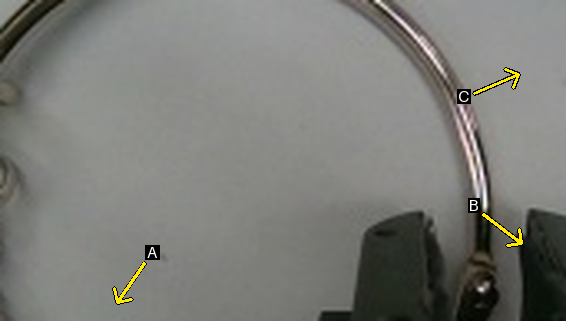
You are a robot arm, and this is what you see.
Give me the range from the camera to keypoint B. 10.6 cm from the camera.
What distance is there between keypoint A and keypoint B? roughly 6.6 cm
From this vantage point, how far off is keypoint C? Around 10.8 cm.
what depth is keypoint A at The camera is 12.3 cm from keypoint A.
